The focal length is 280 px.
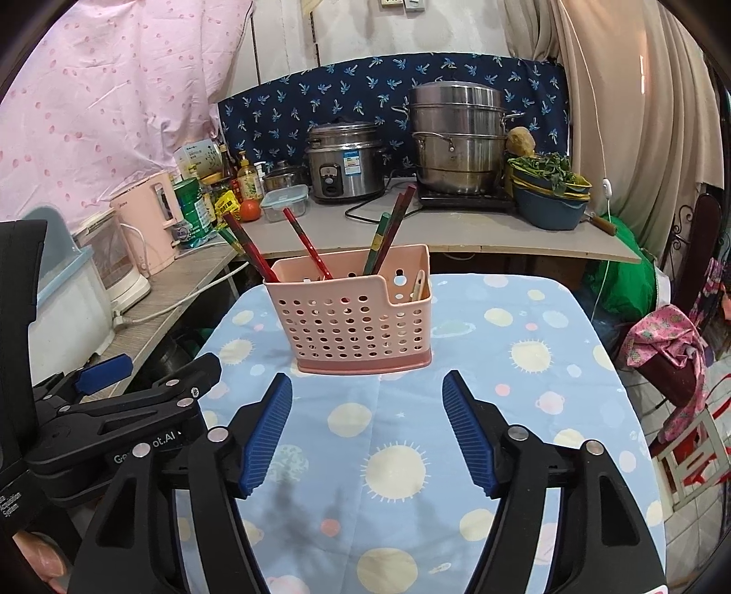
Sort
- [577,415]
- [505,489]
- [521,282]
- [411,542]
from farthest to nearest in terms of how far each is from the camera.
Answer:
[521,282] > [577,415] > [411,542] > [505,489]

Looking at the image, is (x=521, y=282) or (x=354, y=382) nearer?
(x=354, y=382)

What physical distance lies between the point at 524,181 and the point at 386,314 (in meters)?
0.569

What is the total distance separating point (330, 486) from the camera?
247mm

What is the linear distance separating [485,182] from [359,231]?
38.6cm

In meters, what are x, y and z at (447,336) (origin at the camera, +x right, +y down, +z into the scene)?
(0.116, 0.042, 0.397)

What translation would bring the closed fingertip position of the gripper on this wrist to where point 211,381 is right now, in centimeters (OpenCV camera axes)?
(-8.7, 0.5, 0.7)

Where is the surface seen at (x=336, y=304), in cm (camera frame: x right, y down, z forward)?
(-3.3, -0.2, 30.4)

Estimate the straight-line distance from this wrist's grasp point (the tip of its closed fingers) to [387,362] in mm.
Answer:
232

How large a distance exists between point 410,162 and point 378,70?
409mm

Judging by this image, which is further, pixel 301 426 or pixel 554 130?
pixel 554 130

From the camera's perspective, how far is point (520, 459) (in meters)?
0.061

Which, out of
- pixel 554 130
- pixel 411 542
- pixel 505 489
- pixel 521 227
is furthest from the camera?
pixel 554 130

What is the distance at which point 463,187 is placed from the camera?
69.2cm

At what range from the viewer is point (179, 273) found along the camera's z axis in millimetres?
557

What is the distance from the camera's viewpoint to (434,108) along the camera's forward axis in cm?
58.0

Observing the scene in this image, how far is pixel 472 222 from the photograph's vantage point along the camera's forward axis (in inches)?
26.08

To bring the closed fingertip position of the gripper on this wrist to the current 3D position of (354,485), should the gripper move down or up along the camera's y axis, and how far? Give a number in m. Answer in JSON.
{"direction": "down", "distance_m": 0.143}

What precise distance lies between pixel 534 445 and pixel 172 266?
789 mm

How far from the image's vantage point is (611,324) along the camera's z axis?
711 millimetres

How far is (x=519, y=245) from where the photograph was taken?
0.551 m

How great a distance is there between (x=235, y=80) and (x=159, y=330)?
121.2 cm

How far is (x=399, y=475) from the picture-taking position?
0.249 m

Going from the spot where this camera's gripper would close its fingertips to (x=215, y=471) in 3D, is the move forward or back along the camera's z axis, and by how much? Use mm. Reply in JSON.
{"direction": "back", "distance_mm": 73}

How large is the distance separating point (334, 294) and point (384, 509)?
226 mm

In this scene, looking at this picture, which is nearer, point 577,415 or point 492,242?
point 577,415

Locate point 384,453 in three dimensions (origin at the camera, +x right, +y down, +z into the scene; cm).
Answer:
(1.7, 15.4, 27.2)
